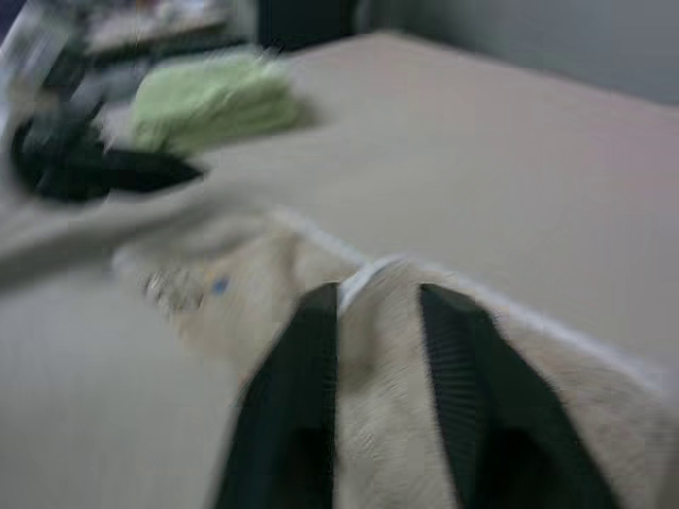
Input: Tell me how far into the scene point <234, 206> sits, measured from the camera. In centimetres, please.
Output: 33.4 cm
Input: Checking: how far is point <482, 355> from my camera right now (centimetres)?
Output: 7.0 cm
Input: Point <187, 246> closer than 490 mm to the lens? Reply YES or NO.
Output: YES
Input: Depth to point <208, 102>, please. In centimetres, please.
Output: 43.8 cm
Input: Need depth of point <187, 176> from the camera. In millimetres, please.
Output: 286 mm
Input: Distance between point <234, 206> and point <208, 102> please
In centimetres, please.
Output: 16.8 cm
